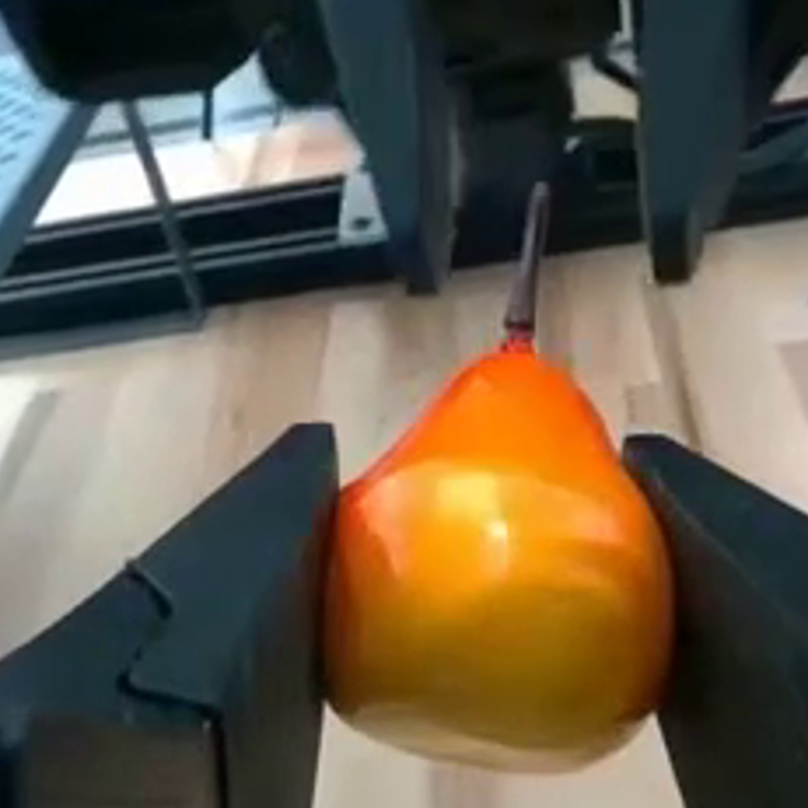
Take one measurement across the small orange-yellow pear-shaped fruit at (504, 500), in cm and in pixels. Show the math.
Actual span ≈ 2.4 cm
Edges: (347, 489), (651, 512)
Span in the image = √((651 - 347)² + (512 - 489)²) = 305 px
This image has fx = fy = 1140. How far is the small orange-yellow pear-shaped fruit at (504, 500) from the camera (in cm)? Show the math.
Depth = focal length × actual span / span in the image = 1140 × 2.4 / 305 = 9.0 cm
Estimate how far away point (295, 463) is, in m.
0.096
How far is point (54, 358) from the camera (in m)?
0.511
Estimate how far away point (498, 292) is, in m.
0.482
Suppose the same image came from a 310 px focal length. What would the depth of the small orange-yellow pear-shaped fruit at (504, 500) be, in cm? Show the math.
Depth = focal length × actual span / span in the image = 310 × 2.4 / 305 = 2.4 cm
